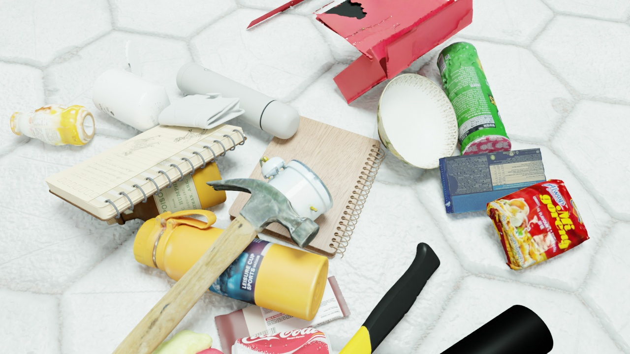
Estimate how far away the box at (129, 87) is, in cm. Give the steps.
Edges: (100, 74), (158, 124)
Physical size parallel to the image plane ~ 12.4 cm
Apparent size = sqrt((158 - 100)**2 + (124 - 74)**2) = 77 px
Focal length ~ 450 px
Distance from the camera = focal length * physical size / apparent size = 450 * 12.4 / 77 = 72.5 cm
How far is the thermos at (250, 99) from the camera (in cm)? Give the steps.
Edges: (177, 72), (298, 128)
Physical size parallel to the image plane ~ 21.1 cm
Apparent size = sqrt((298 - 177)**2 + (128 - 72)**2) = 133 px
Distance from the camera = focal length * physical size / apparent size = 450 * 21.1 / 133 = 71.4 cm
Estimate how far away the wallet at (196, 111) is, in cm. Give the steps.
Edges: (158, 116), (244, 111)
Physical size parallel to the image plane ~ 12.8 cm
Apparent size = sqrt((244 - 158)**2 + (116 - 111)**2) = 86 px
Distance from the camera = focal length * physical size / apparent size = 450 * 12.8 / 86 = 67.0 cm
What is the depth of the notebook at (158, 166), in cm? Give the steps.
Edges: (71, 204), (236, 126)
Physical size parallel to the image plane ~ 24.6 cm
Apparent size = sqrt((236 - 71)**2 + (204 - 126)**2) = 183 px
Distance from the camera = focal length * physical size / apparent size = 450 * 24.6 / 183 = 60.5 cm
